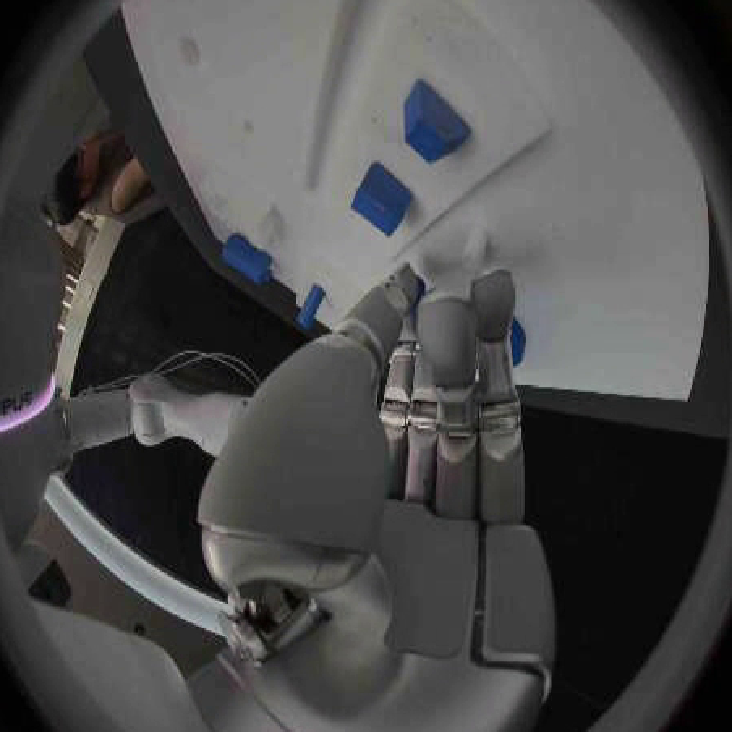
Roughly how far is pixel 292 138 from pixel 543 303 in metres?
0.147

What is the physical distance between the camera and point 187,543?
1000mm

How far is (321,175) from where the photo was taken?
0.102 m

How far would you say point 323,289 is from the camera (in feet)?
0.738

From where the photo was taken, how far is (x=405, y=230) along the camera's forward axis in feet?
0.348

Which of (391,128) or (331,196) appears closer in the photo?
(391,128)

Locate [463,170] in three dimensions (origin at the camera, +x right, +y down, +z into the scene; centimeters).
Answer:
(3.6, -5.7, 6.3)

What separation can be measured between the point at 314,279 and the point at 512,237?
0.631ft

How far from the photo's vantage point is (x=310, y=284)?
0.792ft

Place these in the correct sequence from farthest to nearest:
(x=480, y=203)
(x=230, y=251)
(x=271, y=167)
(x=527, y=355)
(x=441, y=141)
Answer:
(x=230, y=251) → (x=527, y=355) → (x=271, y=167) → (x=480, y=203) → (x=441, y=141)

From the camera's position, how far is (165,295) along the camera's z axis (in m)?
0.762

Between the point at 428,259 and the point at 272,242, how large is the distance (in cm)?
16.4

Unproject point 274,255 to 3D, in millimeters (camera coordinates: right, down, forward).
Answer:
(-106, -104, 229)

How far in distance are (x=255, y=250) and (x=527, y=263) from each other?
0.262m

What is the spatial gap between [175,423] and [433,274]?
47.3 centimetres

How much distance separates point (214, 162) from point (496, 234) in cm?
19.4

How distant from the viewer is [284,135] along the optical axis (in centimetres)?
8.0

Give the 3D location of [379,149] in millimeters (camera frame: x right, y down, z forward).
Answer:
(6, -71, 73)

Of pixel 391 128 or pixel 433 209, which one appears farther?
pixel 433 209

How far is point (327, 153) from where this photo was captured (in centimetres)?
8.7

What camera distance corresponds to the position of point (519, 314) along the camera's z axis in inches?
4.53

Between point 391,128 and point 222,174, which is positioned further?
point 222,174

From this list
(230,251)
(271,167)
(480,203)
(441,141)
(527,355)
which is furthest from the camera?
(230,251)
